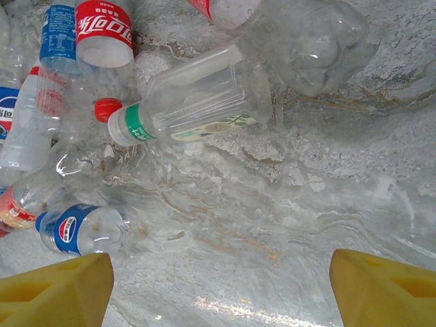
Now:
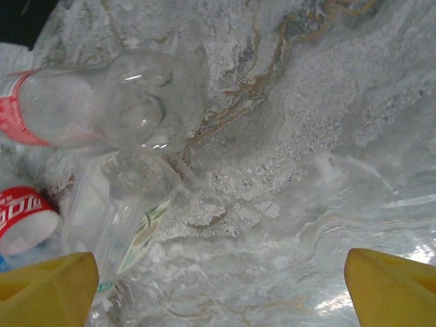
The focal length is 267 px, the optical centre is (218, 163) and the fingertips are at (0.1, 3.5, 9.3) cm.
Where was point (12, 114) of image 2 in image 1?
out of view
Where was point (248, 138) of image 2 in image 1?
[348, 129]
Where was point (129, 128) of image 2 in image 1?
[299, 47]
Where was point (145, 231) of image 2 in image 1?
[221, 125]
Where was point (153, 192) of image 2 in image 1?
[256, 105]
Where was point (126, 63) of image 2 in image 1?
[345, 10]
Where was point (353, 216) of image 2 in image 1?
[370, 229]
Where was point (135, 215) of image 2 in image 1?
[239, 108]
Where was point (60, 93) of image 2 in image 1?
out of view
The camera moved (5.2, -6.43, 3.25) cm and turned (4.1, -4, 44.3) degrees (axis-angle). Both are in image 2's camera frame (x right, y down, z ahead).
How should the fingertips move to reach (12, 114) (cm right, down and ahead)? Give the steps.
Match in image 1: out of view, so can't triangulate
Depth ≈ 18.7 cm
Right of the camera ≈ -14.7 cm
Down from the camera ≈ -3.5 cm
Offset = (right, down, depth) − fingertips = (-14.7, -3.5, 18.7) − (0.1, 3.5, 9.3) = (-14.8, -7.0, 9.4) cm
Would closing now pinch that exact spot? no
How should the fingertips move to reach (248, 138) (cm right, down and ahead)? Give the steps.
Match in image 1: (348, 129)
Lens distortion: small
Corrected for the turn = (348, 129) rotated by (-4.1, 4, -44.3) degrees = (312, 57)
Shift in y = 57 − 138 = -81 px
Pixels from centre = 57 − 163 = -106 px
Depth = (focal length × move down − pixels from centre × move ahead) / shift = (267 × (-6.43) − (-106) × 3.25) / (-81) = (-1716.81 − (-344.5)) / (-81) = -1372.31 / (-81) = 16.9 cm
Right of the camera = (x − centre x) × depth / focal length = (248 − 218) × 16.9 / 267 = 1.9 cm
Down from the camera = (y − centre y) × depth / focal length = (138 − 163) × 16.9 / 267 = -1.6 cm
Offset = (right, down, depth) − fingertips = (1.9, -1.6, 16.9) − (0.1, 3.5, 9.3) = (1.8, -5.1, 7.6) cm
Would closing now pinch that exact spot? no
